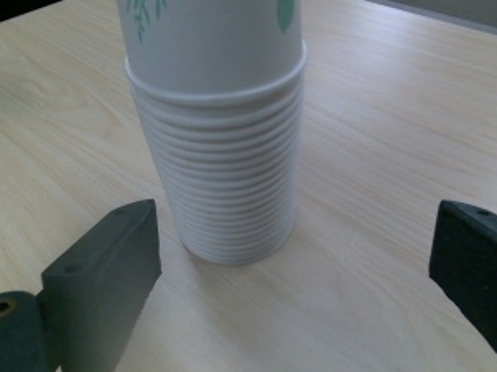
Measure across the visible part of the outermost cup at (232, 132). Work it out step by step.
True size ≈ 6.5 cm
Opposite edges: (143, 132), (298, 132)
Size in the image = 298 - 143 = 155 px
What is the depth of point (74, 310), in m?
0.064
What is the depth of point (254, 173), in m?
0.152
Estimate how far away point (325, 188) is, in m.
0.239
